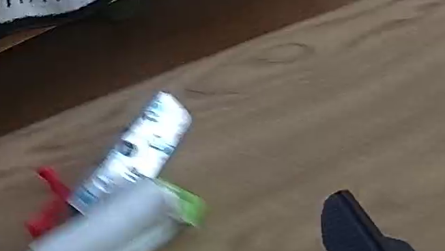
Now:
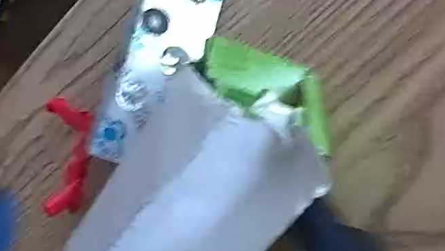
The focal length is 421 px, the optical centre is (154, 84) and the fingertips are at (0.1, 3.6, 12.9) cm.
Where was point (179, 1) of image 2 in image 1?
[145, 144]
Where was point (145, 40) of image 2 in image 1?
[118, 156]
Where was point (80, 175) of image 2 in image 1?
[48, 215]
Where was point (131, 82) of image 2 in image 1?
[106, 177]
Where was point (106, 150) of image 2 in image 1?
[80, 205]
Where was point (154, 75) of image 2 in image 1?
[121, 178]
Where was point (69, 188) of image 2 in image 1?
[45, 220]
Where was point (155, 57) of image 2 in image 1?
[122, 168]
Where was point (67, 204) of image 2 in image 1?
[37, 229]
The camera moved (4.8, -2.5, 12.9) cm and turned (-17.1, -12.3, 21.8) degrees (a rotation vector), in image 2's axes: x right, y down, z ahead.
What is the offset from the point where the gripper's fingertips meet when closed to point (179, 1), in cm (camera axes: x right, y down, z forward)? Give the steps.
Same point in image 1: (145, 144)
Lens distortion: small
Corrected for the turn = (145, 144) rotated by (17.1, 12.3, -21.8) degrees = (234, 1)
Shift in x = 234 − 179 = 55 px
Pixels from centre = 234 − 154 = 80 px
Depth = (focal length × move right − pixels from centre × move ahead) ÷ shift = (421 × 4.8 − 80 × 12.9) ÷ 55 = (2020.8 − 1032) ÷ 55 = 988.8 ÷ 55 = 18.0 cm
Right of the camera = (x − centre x) × depth ÷ focal length = (179 − 154) × 18.0 ÷ 421 = 1.1 cm
Down from the camera = (y − centre y) × depth ÷ focal length = (1 − 84) × 18.0 ÷ 421 = -3.5 cm
From the fingertips = (right, down, depth) − fingertips = (1.1, -3.5, 18.0) − (0.1, 3.6, 12.9) = (1.0, -7.1, 5.1) cm
If I closed now, would that point be between the fingertips? no
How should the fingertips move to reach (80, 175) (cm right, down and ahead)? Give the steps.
Same point in image 1: (48, 215)
Lens distortion: large, but it mostly cancels out here
Corrected for the turn = (48, 215) rotated by (17.1, 12.3, -21.8) degrees = (171, 98)
Shift in x = 171 − 80 = 91 px
Pixels from centre = 171 − 154 = 17 px
Depth = (focal length × move right − pixels from centre × move ahead) ÷ shift = (421 × 4.8 − 17 × 12.9) ÷ 91 = (2020.8 − 219.3) ÷ 91 = 1801.5 ÷ 91 = 19.8 cm
Right of the camera = (x − centre x) × depth ÷ focal length = (80 − 154) × 19.8 ÷ 421 = -3.5 cm
Down from the camera = (y − centre y) × depth ÷ focal length = (175 − 84) × 19.8 ÷ 421 = 4.3 cm
From the fingertips = (right, down, depth) − fingertips = (-3.5, 4.3, 19.8) − (0.1, 3.6, 12.9) = (-3.6, 0.7, 6.9) cm
If I closed now, would that point be between the fingertips? no
